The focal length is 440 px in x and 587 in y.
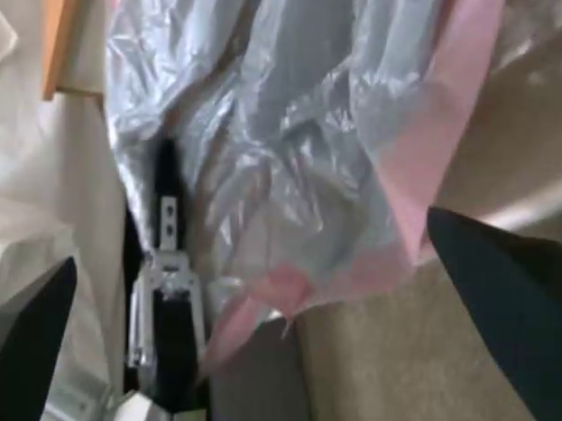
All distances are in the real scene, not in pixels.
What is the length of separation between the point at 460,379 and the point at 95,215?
0.48 metres

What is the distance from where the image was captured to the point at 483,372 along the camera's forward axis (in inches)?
20.57

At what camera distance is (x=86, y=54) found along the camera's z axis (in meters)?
0.47

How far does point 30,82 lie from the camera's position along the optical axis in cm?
58.2

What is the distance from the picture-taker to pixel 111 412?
0.853 ft

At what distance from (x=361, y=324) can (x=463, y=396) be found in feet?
0.52

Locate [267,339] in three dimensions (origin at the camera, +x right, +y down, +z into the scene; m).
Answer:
(-0.025, 0.160, 0.740)

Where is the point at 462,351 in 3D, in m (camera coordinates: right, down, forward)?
(0.205, 0.121, 0.540)

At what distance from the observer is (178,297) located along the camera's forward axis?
27.7cm

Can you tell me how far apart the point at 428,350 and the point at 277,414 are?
26.2cm

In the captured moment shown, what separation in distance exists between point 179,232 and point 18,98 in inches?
17.27

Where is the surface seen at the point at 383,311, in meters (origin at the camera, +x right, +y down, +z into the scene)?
(0.138, 0.103, 0.631)

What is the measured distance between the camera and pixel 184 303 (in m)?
0.28

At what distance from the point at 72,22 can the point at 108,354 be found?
318mm

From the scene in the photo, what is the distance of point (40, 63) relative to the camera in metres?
0.59

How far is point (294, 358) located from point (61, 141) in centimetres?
45.2

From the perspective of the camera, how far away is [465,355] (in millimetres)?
538

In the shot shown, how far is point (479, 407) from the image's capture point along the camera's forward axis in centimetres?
52.6
